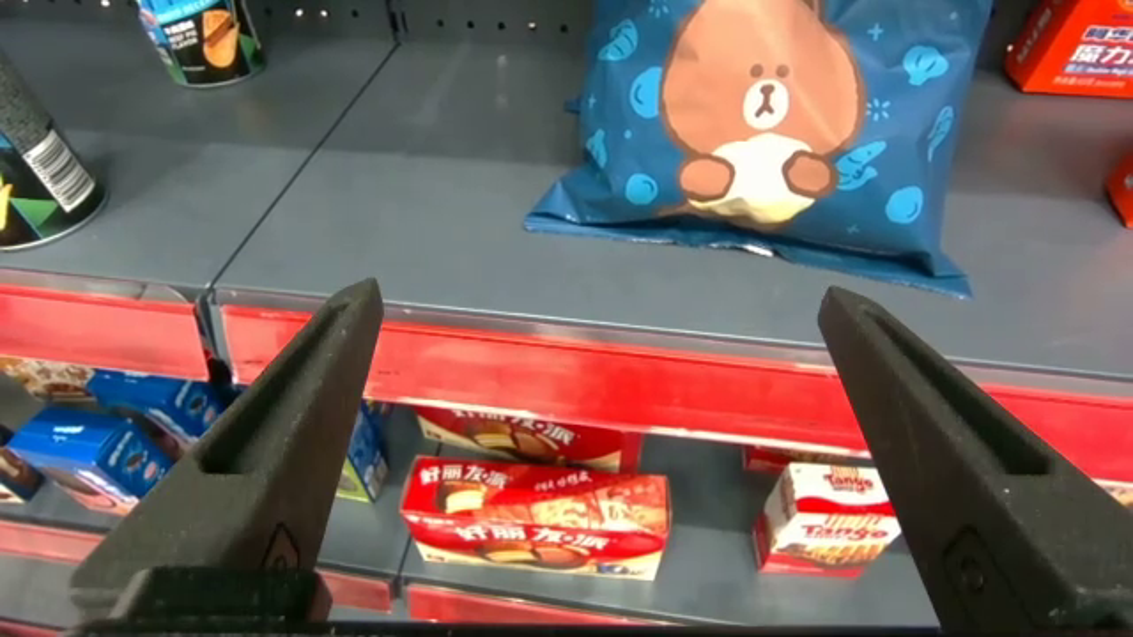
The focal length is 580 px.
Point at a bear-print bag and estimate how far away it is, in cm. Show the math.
Location: (769, 107)
Edge pixels: (579, 116), (953, 146)
Size in pixels = sqrt((953 - 579)^2 + (146 - 116)^2) = 375 px
Actual size ≈ 17.4 cm
Distance = focal length * actual size / size in pixels = 580 * 17.4 / 375 = 26.9 cm
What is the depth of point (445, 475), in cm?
56.1
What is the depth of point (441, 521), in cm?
54.4
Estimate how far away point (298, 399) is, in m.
0.09
